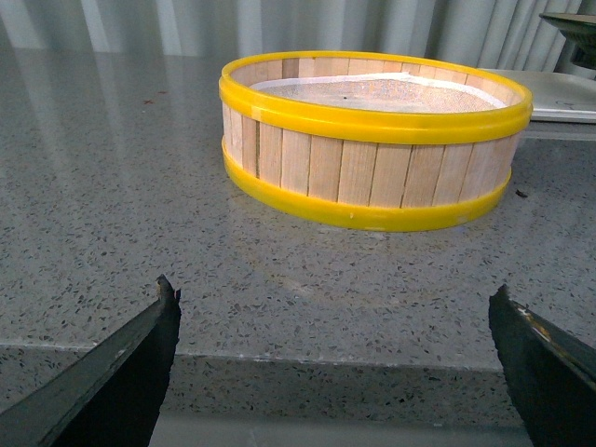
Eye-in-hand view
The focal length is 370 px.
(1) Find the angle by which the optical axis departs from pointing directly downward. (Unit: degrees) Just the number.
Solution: 58
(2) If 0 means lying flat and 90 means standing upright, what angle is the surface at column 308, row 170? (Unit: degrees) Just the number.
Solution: 89
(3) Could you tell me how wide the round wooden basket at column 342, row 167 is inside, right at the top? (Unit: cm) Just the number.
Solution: 21
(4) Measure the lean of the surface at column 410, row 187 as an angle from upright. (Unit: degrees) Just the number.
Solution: 1
